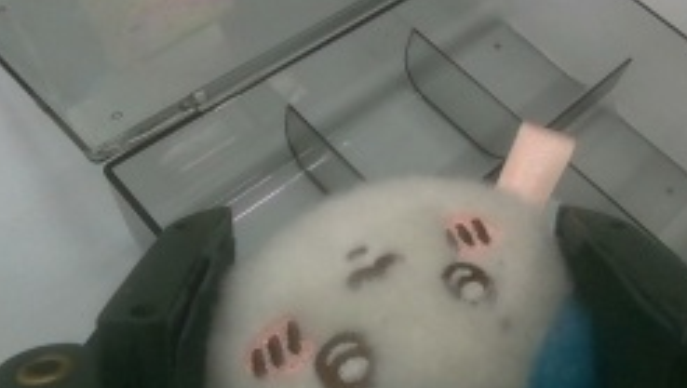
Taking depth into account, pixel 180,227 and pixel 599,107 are 20.4 cm apart.
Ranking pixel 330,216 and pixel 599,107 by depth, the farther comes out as pixel 599,107.
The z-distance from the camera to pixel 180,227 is 9.5 cm.
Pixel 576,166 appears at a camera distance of 23.2 cm.
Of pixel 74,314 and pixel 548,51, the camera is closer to pixel 74,314.
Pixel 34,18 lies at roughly 23.3 cm from the camera.
